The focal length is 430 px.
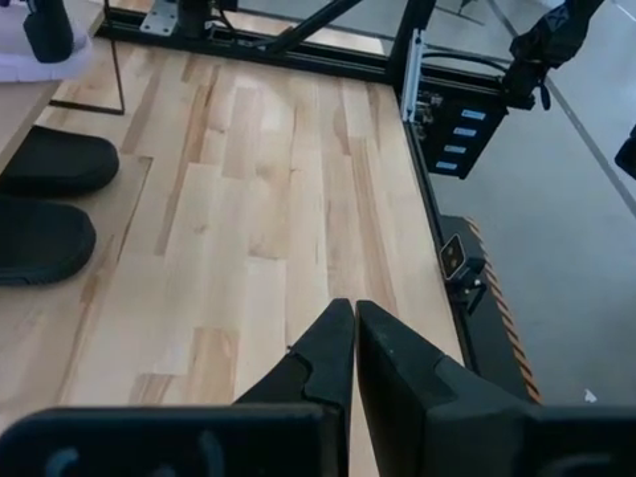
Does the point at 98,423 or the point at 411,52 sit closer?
the point at 98,423

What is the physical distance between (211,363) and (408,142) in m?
0.504

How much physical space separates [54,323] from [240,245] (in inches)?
8.35

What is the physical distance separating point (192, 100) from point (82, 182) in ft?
0.889

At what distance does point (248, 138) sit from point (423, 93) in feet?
1.283

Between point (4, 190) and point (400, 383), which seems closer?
point (400, 383)

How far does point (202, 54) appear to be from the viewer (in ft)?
2.515

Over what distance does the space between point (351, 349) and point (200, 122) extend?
64.1 cm

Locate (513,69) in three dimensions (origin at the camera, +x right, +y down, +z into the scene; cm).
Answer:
(37.3, -32.2, 81.8)

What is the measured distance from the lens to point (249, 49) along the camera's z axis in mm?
754

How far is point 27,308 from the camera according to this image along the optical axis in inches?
15.94

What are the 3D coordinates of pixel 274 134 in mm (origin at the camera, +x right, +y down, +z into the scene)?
(-69, -166, 685)

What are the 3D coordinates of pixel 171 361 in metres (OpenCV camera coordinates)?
(-0.143, 0.120, 0.416)

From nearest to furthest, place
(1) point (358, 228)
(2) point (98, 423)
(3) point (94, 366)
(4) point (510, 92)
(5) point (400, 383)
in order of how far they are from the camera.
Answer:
(2) point (98, 423) < (5) point (400, 383) < (3) point (94, 366) < (1) point (358, 228) < (4) point (510, 92)

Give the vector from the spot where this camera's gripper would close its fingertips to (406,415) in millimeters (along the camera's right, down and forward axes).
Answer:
(4, 7, -45)

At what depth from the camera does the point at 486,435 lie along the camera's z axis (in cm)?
4.1

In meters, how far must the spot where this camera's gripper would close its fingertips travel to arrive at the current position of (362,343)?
0.019

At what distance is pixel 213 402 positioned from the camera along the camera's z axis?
403mm

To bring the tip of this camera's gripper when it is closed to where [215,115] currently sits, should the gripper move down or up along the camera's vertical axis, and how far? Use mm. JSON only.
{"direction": "up", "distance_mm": 214}

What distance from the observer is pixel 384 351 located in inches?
2.99

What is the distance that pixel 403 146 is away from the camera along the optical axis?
2.447 ft

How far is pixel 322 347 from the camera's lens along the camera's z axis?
7.7cm

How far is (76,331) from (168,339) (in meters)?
0.086

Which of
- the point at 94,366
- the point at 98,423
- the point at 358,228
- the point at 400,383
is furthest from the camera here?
the point at 358,228

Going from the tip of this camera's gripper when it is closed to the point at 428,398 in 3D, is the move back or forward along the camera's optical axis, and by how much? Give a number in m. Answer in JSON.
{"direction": "back", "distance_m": 0.050}

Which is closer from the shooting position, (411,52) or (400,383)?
(400,383)

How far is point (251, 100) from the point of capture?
0.730 m
